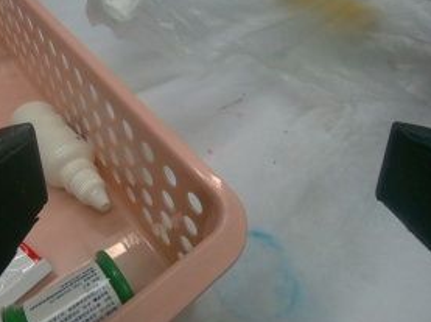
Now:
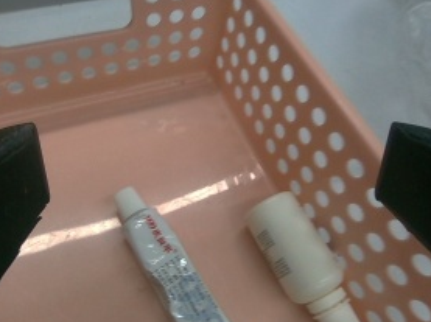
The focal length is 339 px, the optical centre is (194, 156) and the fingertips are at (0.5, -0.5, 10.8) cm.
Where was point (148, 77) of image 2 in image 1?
out of view
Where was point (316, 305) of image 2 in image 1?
[62, 175]
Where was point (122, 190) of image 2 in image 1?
out of view
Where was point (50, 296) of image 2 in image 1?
out of view
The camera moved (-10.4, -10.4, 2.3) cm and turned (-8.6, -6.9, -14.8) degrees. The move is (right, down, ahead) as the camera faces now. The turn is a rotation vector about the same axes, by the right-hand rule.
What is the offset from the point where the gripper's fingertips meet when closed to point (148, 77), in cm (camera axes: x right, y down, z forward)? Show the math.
Same point in image 1: out of view, so can't triangulate
Depth ≈ 23.8 cm
Right of the camera = (x - centre x) * depth / focal length = (148 - 194) * 23.8 / 339 = -3.2 cm
Down from the camera = (y - centre y) * depth / focal length = (77 - 156) * 23.8 / 339 = -5.5 cm
From the fingertips = (right, down, depth) - fingertips = (-3.2, -5.5, 23.8) - (0.5, -0.5, 10.8) = (-3.7, -5.0, 13.0) cm
Is that point where the fingertips would close? no
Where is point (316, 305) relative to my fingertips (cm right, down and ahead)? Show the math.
Same point in image 1: (62, 175)
Lens distortion: small
Without the rotation = (62, 175) rotated by (8.6, 6.9, 14.8) degrees = (112, 96)
Parallax in y = 96 - 305 = -209 px
Pixels from centre = 96 - 156 = -60 px
Depth = (focal length * move down - pixels from centre * move ahead) / parallax = (339 * (-10.4) - (-60) * 2.3) / (-209) = (-3525.6 - (-138)) / (-209) = -3387.6 / (-209) = 16.2 cm
Right of the camera = (x - centre x) * depth / focal length = (316 - 194) * 16.2 / 339 = 5.8 cm
Down from the camera = (y - centre y) * depth / focal length = (305 - 156) * 16.2 / 339 = 7.1 cm
From the fingertips = (right, down, depth) - fingertips = (5.8, 7.1, 16.2) - (0.5, -0.5, 10.8) = (5.3, 7.6, 5.4) cm
Is that point where the fingertips would close? no
